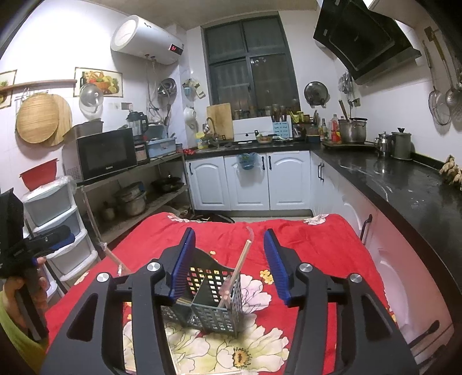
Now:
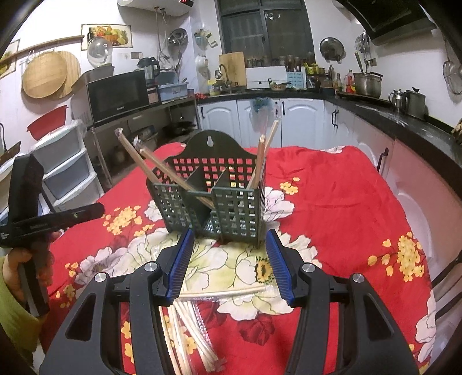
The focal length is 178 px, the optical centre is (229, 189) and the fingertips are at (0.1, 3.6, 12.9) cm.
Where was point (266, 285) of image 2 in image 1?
[241, 369]
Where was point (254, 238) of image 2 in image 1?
[232, 332]
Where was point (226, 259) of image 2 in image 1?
[208, 349]
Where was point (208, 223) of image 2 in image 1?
[191, 317]
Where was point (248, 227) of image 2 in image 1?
[225, 326]
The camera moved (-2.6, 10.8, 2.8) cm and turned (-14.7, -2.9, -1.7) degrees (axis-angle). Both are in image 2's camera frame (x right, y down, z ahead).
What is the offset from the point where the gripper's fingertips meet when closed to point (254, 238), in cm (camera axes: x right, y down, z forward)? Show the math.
Same point in image 1: (232, 332)
Lens distortion: too large to triangulate
Depth by eye ≈ 26.1 cm
Right of the camera ≈ 3.8 cm
Down from the camera ≈ 7.4 cm
From the fingertips = (right, down, depth) − fingertips = (3.8, 7.4, 26.1) − (0.1, 3.6, 12.9) = (3.7, 3.8, 13.2) cm
Between the fingers? no
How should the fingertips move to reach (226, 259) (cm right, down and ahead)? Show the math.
Same point in image 1: (208, 349)
Lens distortion: too large to triangulate
Depth by eye ≈ 24.6 cm
Right of the camera ≈ -0.5 cm
Down from the camera ≈ 10.3 cm
From the fingertips = (right, down, depth) − fingertips = (-0.5, 10.3, 24.6) − (0.1, 3.6, 12.9) = (-0.6, 6.7, 11.7) cm
Between the fingers? no
